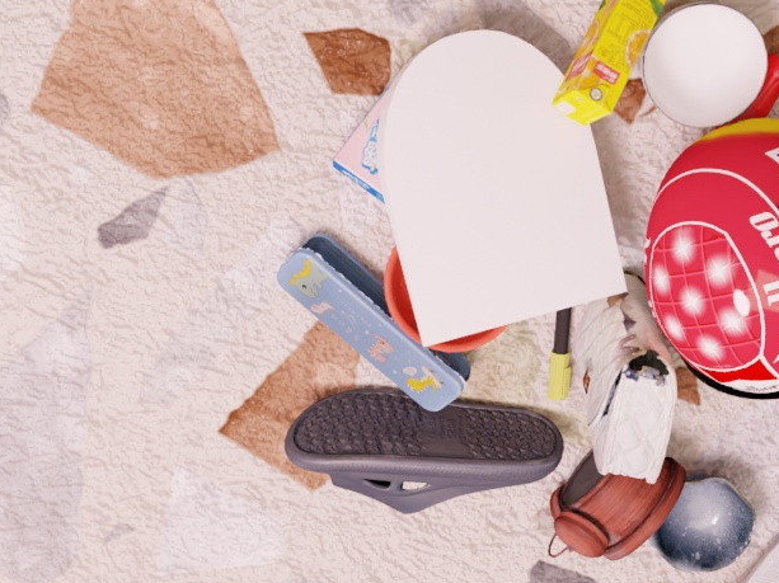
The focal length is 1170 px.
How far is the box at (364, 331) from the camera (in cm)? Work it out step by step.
Edges: (295, 251), (458, 395)
Physical span ~ 20.7 cm
Span in pixels = sqrt((458 - 295)**2 + (395 - 251)**2) = 217 px
Distance from the camera = focal length * physical span / span in pixels = 1170 * 20.7 / 217 = 111.6 cm
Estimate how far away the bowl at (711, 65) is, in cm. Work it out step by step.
Edges: (639, 65), (768, 65)
Physical span ~ 11.7 cm
Span in pixels = 768 - 639 = 129 px
Distance from the camera = focal length * physical span / span in pixels = 1170 * 11.7 / 129 = 106.1 cm
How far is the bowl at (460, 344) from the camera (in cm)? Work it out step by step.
Edges: (387, 260), (496, 337)
Physical span ~ 12.7 cm
Span in pixels = sqrt((496 - 387)**2 + (337 - 260)**2) = 133 px
Distance from the camera = focal length * physical span / span in pixels = 1170 * 12.7 / 133 = 111.7 cm
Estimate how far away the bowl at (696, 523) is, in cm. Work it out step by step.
Edges: (728, 481), (677, 568)
Physical span ~ 10.4 cm
Span in pixels = sqrt((728 - 677)**2 + (568 - 481)**2) = 101 px
Distance from the camera = focal length * physical span / span in pixels = 1170 * 10.4 / 101 = 120.5 cm
